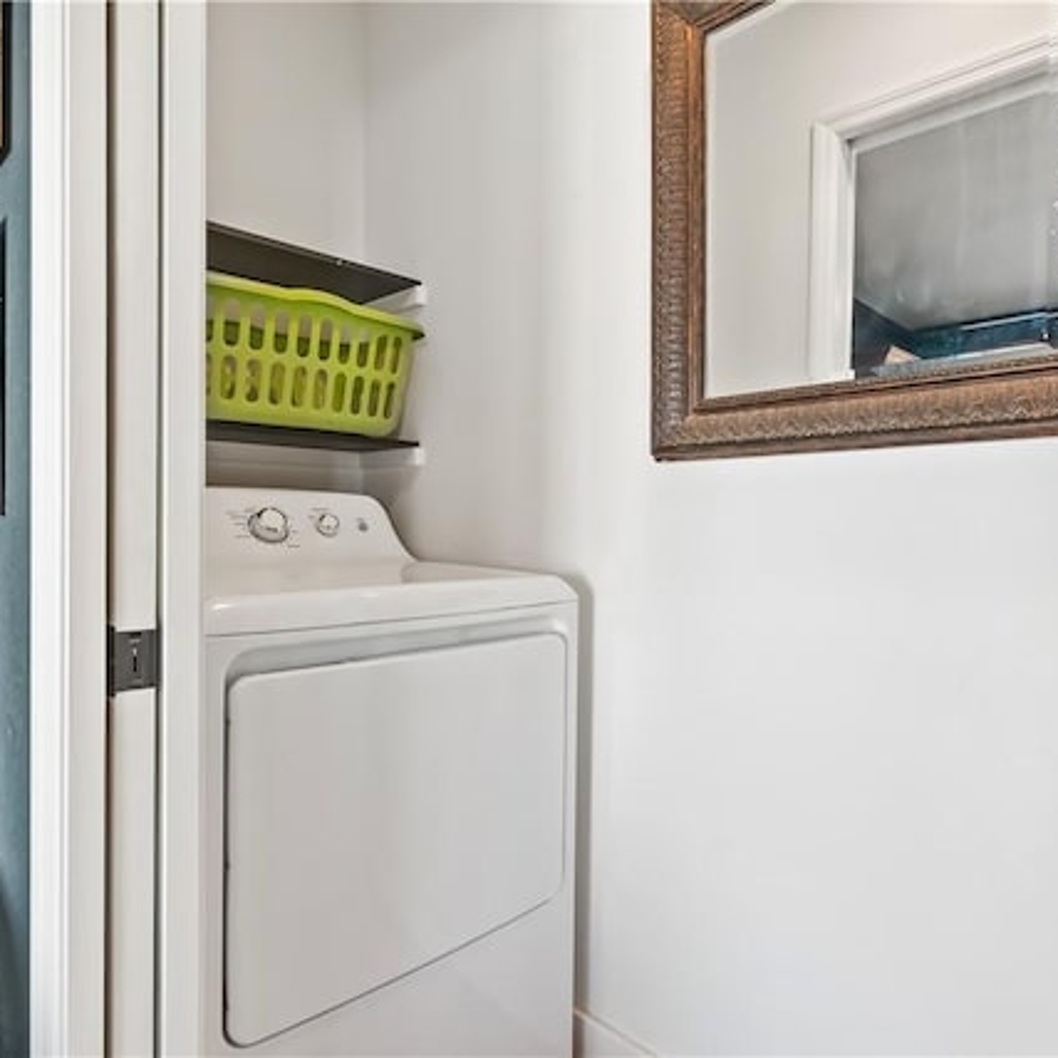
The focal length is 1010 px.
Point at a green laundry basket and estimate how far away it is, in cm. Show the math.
Location: (303, 358)
Endpoints: (206, 335), (407, 382)
Span in the image = √((407 - 206)² + (382 - 335)²) = 206 px
Physical span ≈ 44.8 cm
Depth = focal length · physical span / span in the image = 1010 · 44.8 / 206 = 219.7 cm
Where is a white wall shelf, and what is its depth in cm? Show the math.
Location: (301, 457)
Endpoints: (206, 454), (424, 459)
Span in the image = √((424 - 206)² + (459 - 454)²) = 218 px
Physical span ≈ 53.9 cm
Depth = focal length · physical span / span in the image = 1010 · 53.9 / 218 = 249.7 cm
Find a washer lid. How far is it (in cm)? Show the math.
Location: (367, 595)
Endpoints: (206, 603), (566, 585)
Span in the image = √((566 - 206)² + (603 - 585)²) = 360 px
Physical span ≈ 59.6 cm
Depth = focal length · physical span / span in the image = 1010 · 59.6 / 360 = 167.2 cm
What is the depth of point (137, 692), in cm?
131.4
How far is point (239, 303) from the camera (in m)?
2.071
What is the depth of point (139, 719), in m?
1.316
